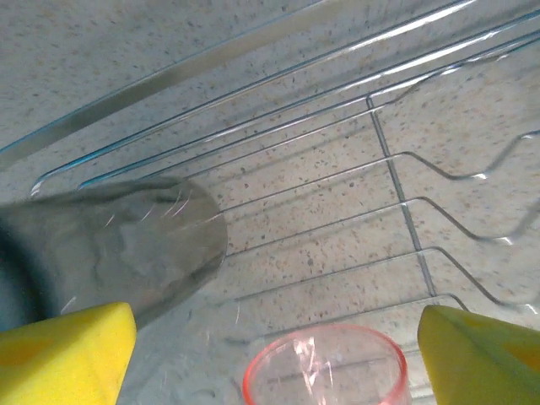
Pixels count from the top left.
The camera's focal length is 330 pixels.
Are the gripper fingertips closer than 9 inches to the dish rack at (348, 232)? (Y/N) Y
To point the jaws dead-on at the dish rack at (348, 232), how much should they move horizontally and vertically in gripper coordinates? 2.0 inches right; 2.1 inches down
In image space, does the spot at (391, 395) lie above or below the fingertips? below
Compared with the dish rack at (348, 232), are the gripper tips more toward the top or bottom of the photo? bottom
